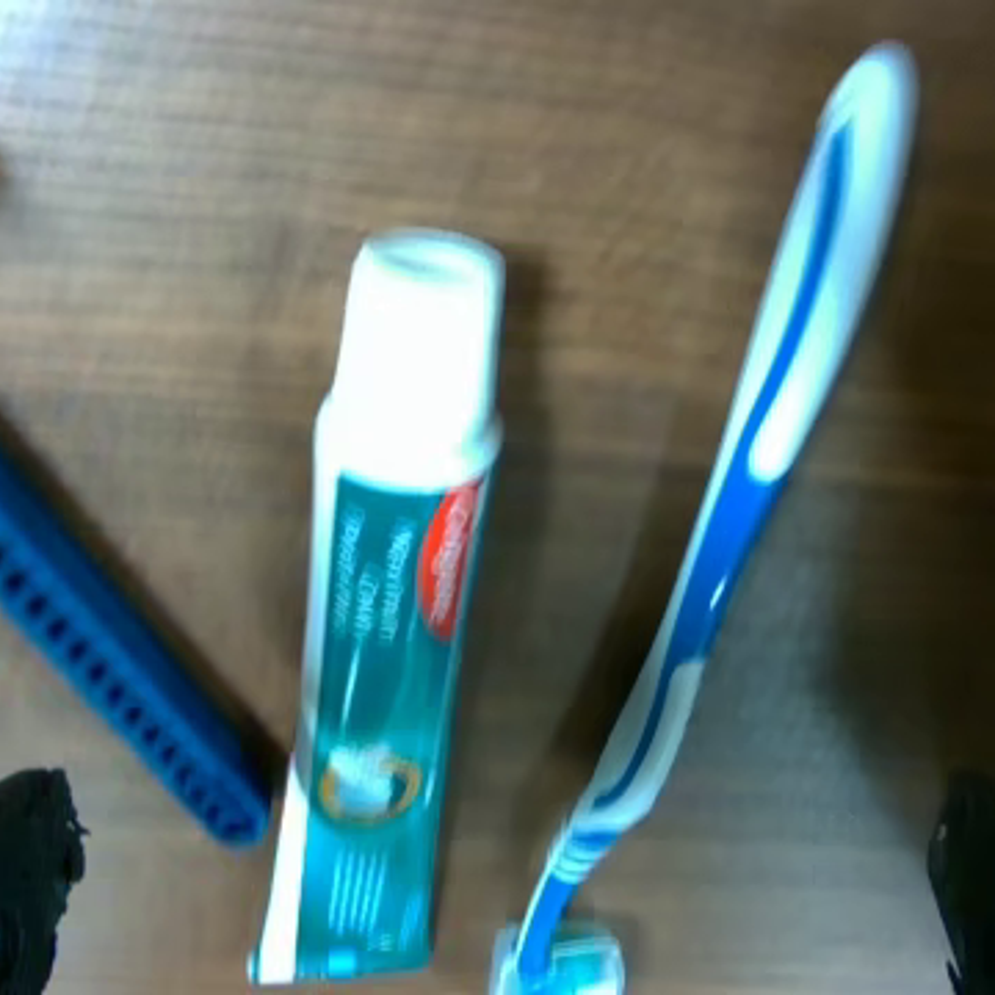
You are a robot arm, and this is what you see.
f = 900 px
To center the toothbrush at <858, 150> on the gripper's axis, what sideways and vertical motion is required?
3.9 centimeters to the right; 6.4 centimeters up
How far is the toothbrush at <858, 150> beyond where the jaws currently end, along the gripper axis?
3.3 centimeters
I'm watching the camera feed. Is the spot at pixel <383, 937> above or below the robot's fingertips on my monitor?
below
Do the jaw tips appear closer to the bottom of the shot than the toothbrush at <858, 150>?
yes
